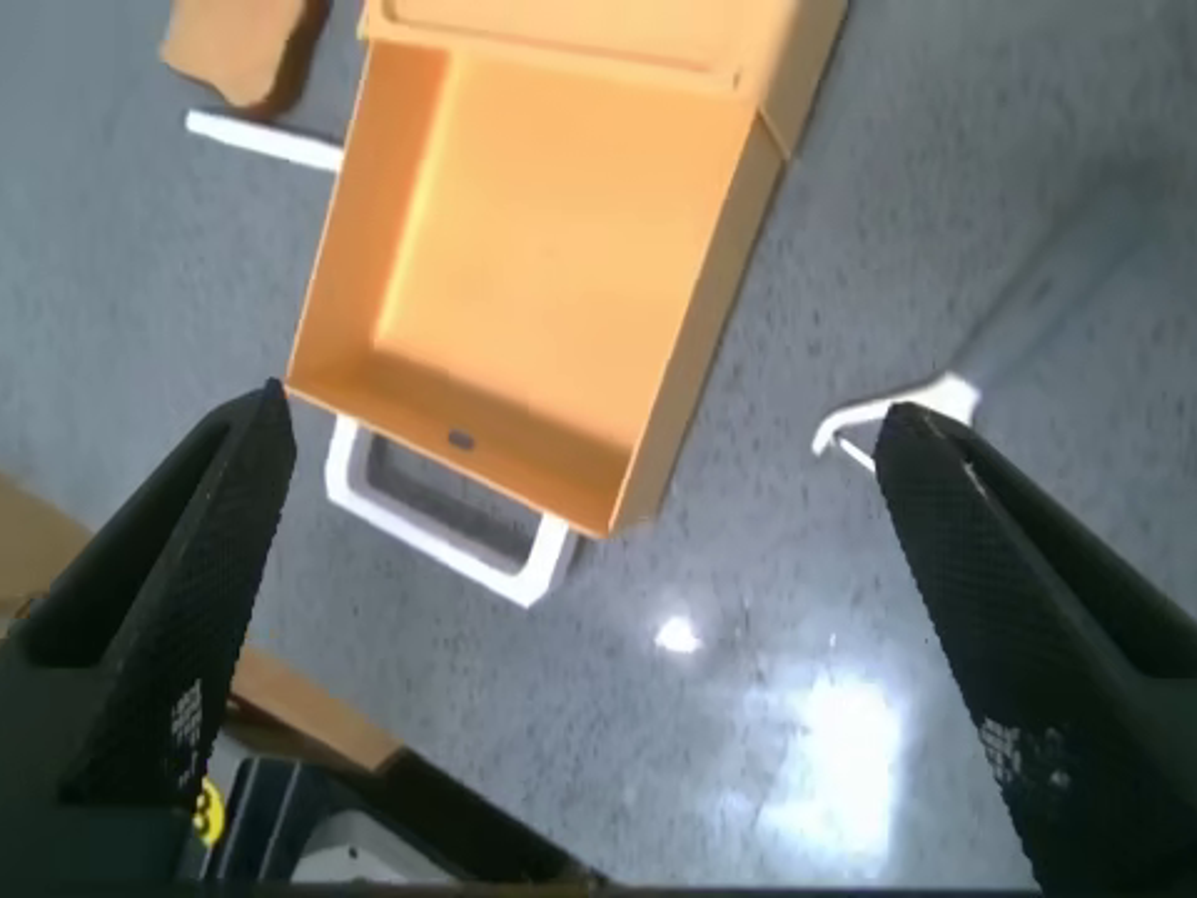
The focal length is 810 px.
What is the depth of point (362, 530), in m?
0.476
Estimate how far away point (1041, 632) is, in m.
0.085
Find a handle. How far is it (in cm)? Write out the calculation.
Location: (1096, 238)
Edge pixels: (1028, 258), (1080, 308)
Span in pixels = sqrt((1080 - 1028)^2 + (308 - 258)^2) = 72 px
True span: about 2.7 cm
Depth = focal length * true span / span in pixels = 810 * 2.7 / 72 = 30.4 cm
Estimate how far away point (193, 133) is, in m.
0.536
